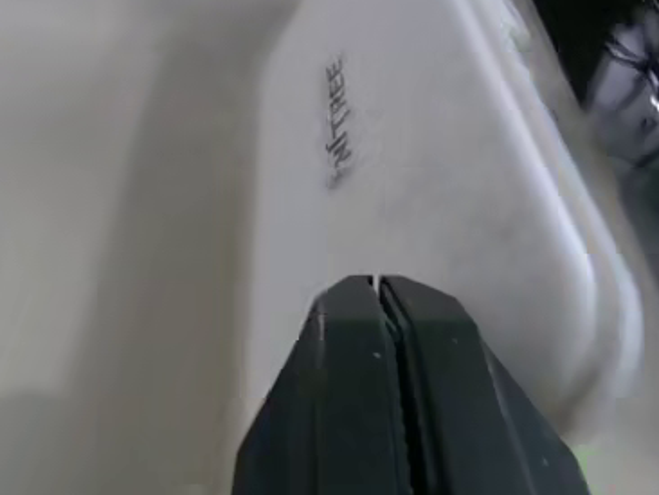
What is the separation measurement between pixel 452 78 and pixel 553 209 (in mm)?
38

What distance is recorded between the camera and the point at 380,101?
0.140 m

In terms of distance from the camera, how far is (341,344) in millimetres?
73

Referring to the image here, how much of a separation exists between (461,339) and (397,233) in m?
0.048

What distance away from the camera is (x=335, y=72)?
0.166 m

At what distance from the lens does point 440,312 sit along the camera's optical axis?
79mm

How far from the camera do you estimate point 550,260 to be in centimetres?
9.2

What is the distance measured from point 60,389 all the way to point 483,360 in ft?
0.332

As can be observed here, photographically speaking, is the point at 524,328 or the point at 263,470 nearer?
the point at 263,470

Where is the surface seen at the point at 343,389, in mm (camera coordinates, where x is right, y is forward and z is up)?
(1, 66, -13)

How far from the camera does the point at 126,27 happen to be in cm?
25.2

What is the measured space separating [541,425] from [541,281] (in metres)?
0.028

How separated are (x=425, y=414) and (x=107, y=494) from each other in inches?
3.47

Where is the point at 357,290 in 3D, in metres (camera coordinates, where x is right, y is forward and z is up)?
(0.003, 0.087, -0.005)

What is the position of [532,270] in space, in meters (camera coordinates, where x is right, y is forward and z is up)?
(0.027, 0.093, -0.003)

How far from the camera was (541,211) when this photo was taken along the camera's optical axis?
96 mm

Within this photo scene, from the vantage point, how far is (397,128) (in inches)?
5.19

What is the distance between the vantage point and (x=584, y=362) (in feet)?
0.276
